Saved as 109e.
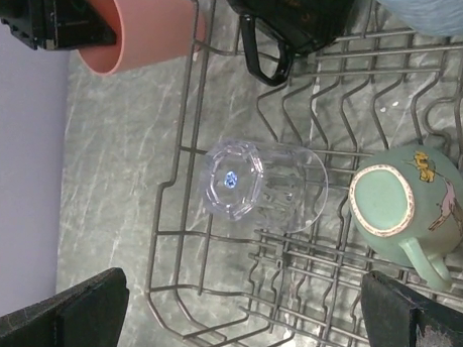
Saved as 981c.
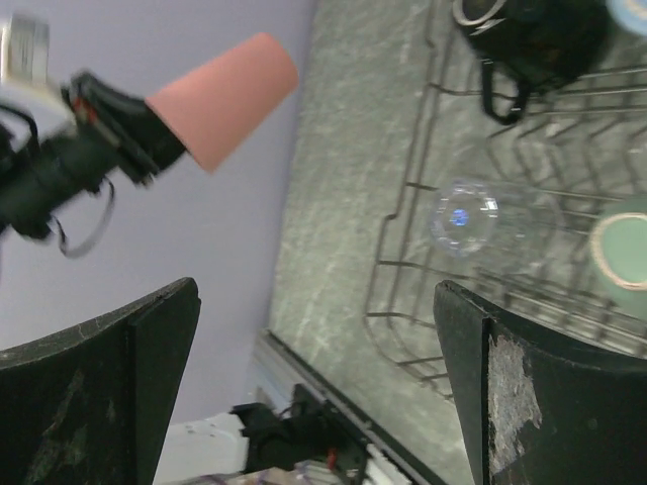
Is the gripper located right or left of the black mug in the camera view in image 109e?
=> left
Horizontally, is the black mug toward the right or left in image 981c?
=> right
